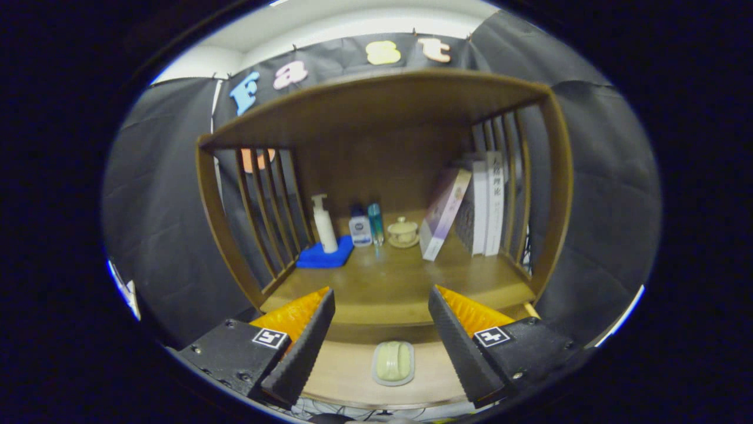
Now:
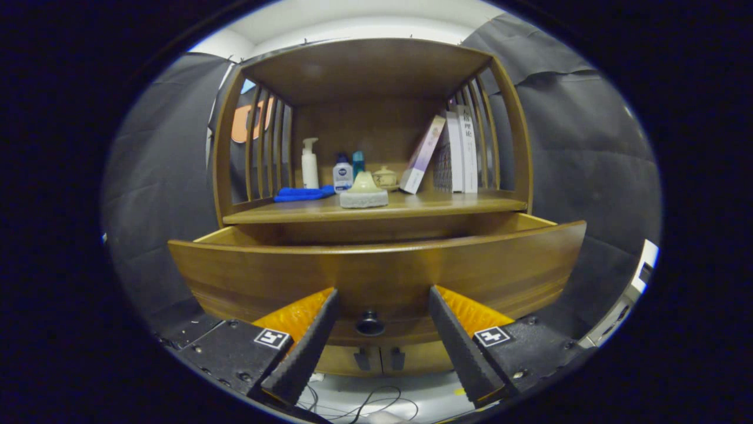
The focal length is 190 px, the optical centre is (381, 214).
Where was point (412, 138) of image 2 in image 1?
[431, 179]
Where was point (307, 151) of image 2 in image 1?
[318, 209]
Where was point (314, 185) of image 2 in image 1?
[332, 246]
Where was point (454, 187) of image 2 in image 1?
[474, 250]
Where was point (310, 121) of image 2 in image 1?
[315, 166]
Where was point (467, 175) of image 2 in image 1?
[490, 238]
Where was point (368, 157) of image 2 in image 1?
[384, 205]
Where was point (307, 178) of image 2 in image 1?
[325, 239]
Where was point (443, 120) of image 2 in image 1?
[469, 175]
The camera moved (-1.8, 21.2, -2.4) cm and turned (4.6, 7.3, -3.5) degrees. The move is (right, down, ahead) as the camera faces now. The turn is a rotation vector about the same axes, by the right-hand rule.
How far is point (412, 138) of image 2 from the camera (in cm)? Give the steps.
Match in image 1: (431, 179)
Lens distortion: too large to triangulate
Depth by eye ≈ 54.7 cm
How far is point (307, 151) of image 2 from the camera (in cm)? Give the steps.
Match in image 1: (318, 209)
Lens distortion: too large to triangulate
Depth by eye ≈ 48.0 cm
